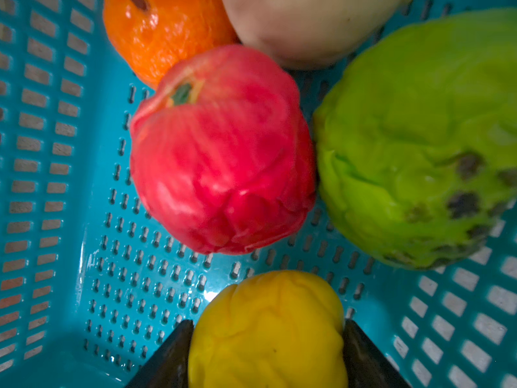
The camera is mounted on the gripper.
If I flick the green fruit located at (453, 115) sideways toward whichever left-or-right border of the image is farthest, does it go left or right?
left
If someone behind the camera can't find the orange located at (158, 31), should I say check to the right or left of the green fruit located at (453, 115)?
left
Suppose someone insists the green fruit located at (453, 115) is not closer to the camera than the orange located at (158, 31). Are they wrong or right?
wrong
